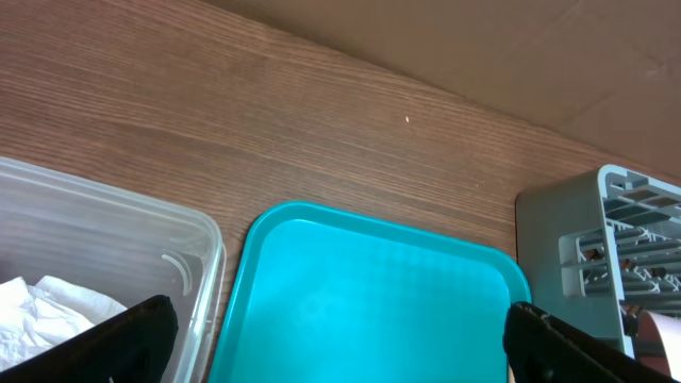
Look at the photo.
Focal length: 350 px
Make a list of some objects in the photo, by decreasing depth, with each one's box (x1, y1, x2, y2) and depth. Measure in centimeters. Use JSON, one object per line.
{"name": "turquoise plastic tray", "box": [210, 202, 530, 383], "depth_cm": 31.9}
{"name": "clear plastic bin", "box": [0, 157, 226, 382], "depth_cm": 28.2}

